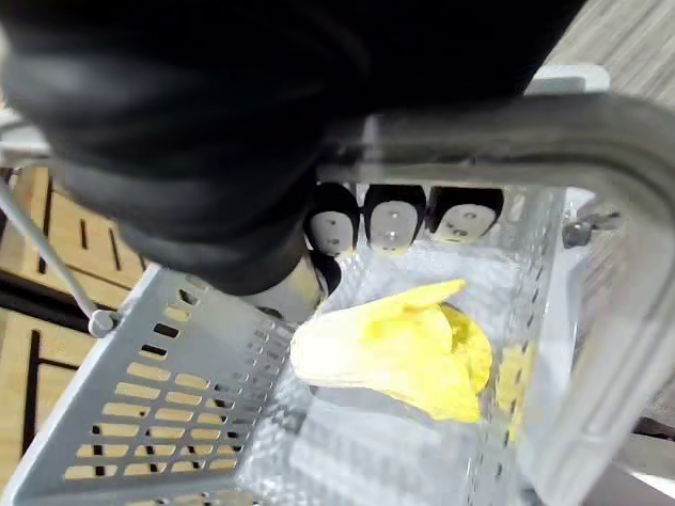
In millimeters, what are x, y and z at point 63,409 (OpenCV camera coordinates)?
(-182, 104, 205)

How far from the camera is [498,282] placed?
32.9 centimetres

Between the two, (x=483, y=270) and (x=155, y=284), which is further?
(x=483, y=270)

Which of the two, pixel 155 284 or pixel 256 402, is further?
pixel 256 402

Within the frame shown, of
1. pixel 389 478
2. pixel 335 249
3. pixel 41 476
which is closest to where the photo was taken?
pixel 335 249

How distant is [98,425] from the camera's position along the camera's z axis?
0.761ft

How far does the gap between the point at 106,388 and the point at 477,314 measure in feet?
1.063

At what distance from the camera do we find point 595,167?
5.0cm

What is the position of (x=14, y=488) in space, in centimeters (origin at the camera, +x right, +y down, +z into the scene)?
(-20.0, 14.6, 18.2)

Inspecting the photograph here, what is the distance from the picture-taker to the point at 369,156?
6.5 cm

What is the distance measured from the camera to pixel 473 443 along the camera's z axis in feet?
0.950

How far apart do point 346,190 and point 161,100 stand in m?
0.058

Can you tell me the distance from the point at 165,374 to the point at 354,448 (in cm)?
20.2

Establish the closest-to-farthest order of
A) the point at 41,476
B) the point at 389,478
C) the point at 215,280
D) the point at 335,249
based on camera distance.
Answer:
the point at 215,280
the point at 335,249
the point at 41,476
the point at 389,478

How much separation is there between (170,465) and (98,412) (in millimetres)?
98

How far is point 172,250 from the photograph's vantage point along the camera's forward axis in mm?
67

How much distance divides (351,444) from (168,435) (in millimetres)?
179

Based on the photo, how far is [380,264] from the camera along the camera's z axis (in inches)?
15.16

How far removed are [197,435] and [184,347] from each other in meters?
0.098

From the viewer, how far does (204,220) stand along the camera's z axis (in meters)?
0.058

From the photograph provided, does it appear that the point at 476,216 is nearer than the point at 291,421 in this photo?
Yes

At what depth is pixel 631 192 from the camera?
50 mm

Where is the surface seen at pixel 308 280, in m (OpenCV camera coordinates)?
(-0.009, 0.008, 0.100)
